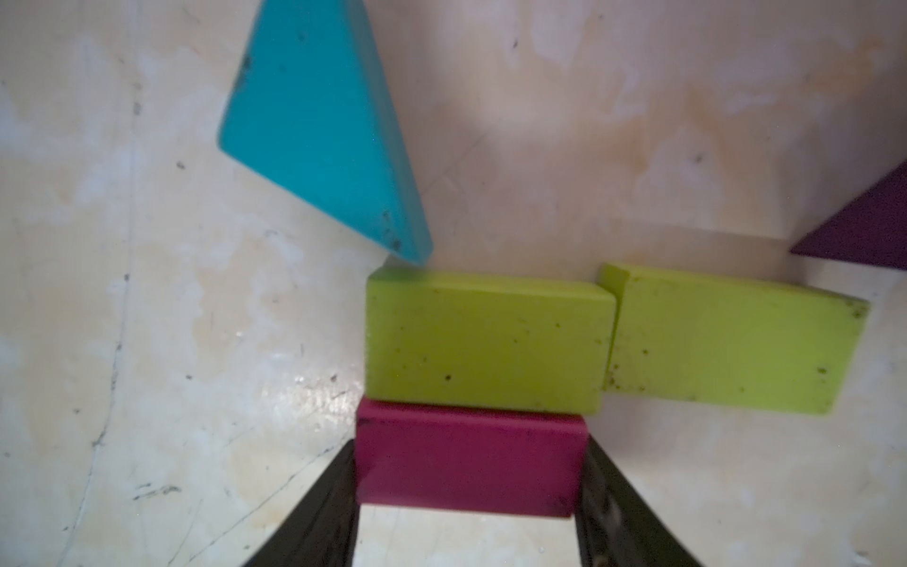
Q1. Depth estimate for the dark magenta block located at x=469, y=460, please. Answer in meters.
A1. Relative to the camera, the dark magenta block located at x=469, y=460 sits at a depth of 0.084 m.

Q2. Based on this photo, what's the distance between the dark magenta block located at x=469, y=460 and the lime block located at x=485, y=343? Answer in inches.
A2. As the crow flies, the dark magenta block located at x=469, y=460 to the lime block located at x=485, y=343 is 1.2 in.

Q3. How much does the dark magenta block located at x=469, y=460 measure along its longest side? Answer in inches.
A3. The actual length of the dark magenta block located at x=469, y=460 is close to 2.4 in.

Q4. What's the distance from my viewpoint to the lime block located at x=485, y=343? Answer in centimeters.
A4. Looking through the camera, the lime block located at x=485, y=343 is about 7.8 cm away.

